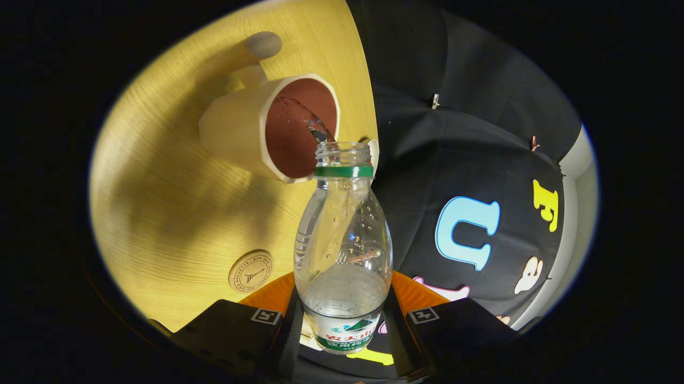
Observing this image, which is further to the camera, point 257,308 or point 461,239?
point 461,239

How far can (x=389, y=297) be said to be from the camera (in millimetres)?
95

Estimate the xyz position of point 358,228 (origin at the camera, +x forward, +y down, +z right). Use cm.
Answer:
(8.8, 1.7, 0.6)

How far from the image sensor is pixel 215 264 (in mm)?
196

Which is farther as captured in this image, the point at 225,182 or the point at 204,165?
the point at 225,182

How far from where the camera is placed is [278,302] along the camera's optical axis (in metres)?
0.083

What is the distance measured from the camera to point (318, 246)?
88 mm

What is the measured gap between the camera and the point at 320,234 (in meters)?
0.088

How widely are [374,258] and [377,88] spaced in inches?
41.65

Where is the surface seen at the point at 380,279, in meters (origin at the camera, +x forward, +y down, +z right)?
(0.091, 0.054, 0.020)

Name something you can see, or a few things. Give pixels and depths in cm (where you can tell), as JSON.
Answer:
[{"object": "clear plastic bottle", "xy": [342, 250]}, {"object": "cream cup", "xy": [267, 128]}, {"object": "yellow table", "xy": [160, 186]}, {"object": "round wooden coaster", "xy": [251, 271], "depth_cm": 27.3}]

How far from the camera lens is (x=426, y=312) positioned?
0.209 feet

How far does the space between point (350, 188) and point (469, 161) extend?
0.833 metres

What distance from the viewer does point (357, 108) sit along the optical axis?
0.483m

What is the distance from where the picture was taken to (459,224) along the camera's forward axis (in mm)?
560

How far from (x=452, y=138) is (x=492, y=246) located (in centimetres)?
62.5

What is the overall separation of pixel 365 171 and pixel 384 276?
0.070 m
